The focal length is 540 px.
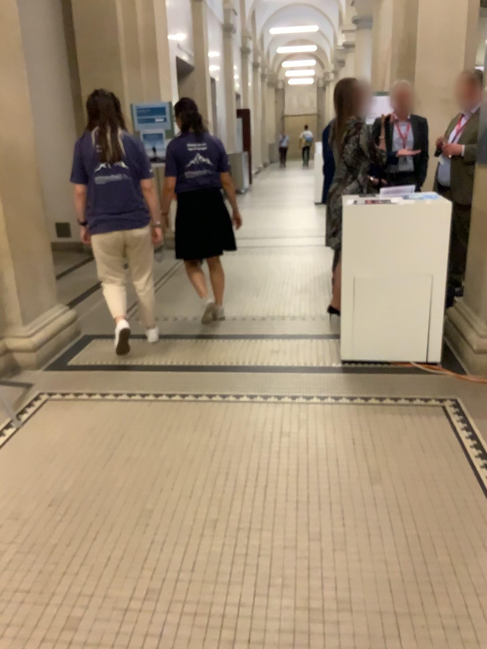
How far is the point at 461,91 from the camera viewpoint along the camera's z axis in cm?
441

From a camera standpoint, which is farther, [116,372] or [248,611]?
[116,372]

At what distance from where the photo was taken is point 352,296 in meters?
3.35

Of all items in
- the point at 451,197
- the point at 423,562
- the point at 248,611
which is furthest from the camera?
the point at 451,197

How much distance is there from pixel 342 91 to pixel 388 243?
131cm

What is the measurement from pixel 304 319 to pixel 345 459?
1.88 m

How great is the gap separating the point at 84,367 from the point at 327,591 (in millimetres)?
2278

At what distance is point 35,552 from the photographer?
1.96 meters

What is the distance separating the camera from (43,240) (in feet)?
12.5

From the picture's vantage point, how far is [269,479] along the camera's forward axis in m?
2.31

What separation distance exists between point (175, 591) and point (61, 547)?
19.5 inches

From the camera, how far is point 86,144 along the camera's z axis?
339cm

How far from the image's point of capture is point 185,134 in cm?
397

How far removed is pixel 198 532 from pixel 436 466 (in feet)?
3.51

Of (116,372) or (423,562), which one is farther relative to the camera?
(116,372)

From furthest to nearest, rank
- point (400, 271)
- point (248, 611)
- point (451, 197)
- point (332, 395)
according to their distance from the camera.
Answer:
point (451, 197), point (400, 271), point (332, 395), point (248, 611)

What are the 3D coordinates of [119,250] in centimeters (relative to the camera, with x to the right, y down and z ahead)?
(-83, -45, 366)

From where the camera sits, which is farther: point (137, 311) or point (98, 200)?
point (137, 311)

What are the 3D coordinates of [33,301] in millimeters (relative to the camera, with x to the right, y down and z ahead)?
(-1415, -106, 3672)

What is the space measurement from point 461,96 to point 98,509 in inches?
162

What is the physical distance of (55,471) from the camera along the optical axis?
95.8 inches

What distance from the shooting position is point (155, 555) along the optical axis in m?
1.92

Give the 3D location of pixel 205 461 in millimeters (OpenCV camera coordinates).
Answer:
(-167, 651, 2455)
